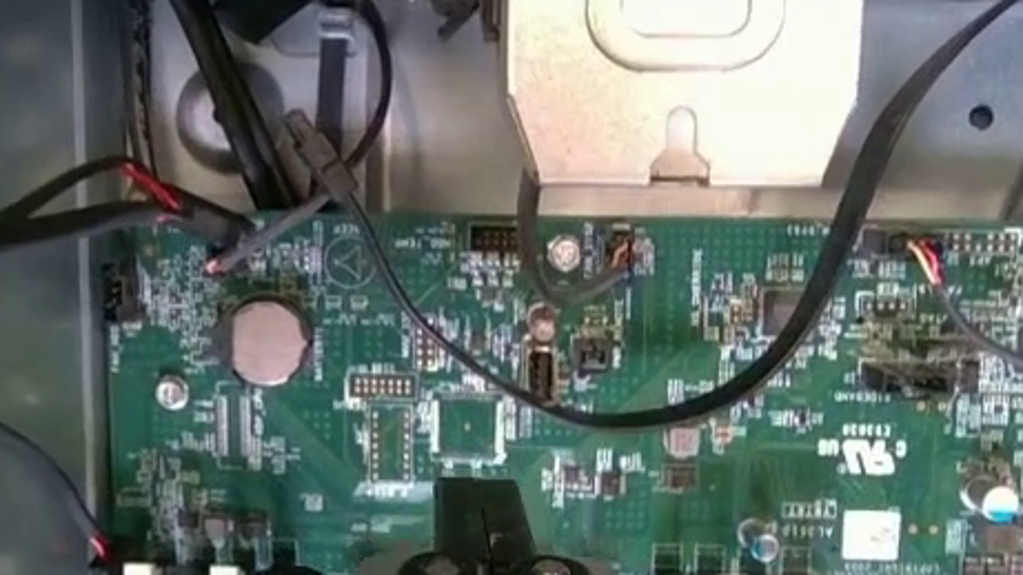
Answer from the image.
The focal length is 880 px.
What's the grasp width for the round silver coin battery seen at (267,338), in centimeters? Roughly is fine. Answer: 2 cm
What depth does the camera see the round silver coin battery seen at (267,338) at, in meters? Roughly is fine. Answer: 0.21 m
